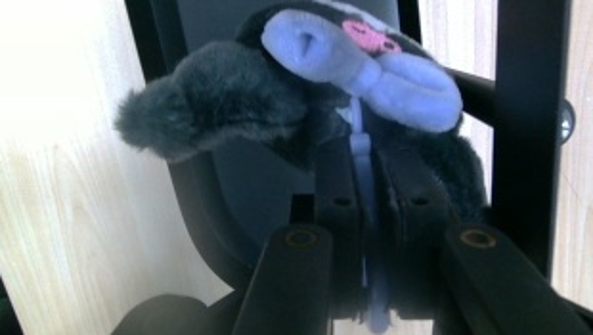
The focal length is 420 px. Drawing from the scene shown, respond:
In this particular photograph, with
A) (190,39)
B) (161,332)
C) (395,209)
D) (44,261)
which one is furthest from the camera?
(44,261)

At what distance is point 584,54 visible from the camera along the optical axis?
24.1 centimetres

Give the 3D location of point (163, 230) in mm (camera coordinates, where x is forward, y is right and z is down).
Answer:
(300, -92, 44)

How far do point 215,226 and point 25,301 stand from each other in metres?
0.162

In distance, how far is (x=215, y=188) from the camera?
28.5cm

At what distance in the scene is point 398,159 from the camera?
0.304 ft

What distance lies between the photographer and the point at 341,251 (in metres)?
0.077

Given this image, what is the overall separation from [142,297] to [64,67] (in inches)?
6.70

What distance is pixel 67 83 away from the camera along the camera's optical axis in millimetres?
270

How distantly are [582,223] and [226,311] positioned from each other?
299mm

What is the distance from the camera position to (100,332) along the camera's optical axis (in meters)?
0.336

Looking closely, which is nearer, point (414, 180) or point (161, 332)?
point (161, 332)

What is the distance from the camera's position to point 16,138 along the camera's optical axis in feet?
0.936

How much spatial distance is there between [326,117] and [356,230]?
0.128 feet

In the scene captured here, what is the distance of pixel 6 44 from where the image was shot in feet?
0.868

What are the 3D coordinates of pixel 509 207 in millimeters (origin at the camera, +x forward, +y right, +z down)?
(85, 45, 8)

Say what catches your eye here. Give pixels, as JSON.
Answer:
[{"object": "plush toy", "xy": [305, 81]}]

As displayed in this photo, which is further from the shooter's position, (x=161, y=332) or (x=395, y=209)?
(x=395, y=209)
